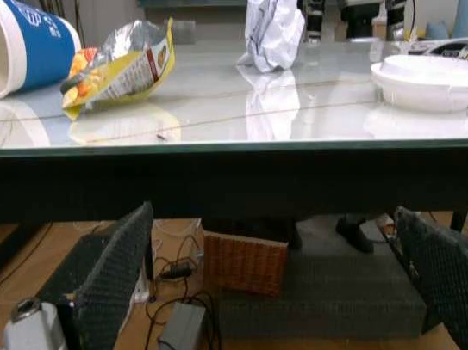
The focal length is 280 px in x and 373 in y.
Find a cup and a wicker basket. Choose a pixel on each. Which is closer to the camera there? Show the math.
Cup: at (17, 44), depth ~ 26.7 cm
Wicker basket: at (246, 262), depth ~ 101.0 cm
Compare the depths: 26.7 < 101.0
Closer to the camera: cup
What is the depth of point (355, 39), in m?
0.955
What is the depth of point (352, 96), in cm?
26.5
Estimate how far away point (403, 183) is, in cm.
18.5
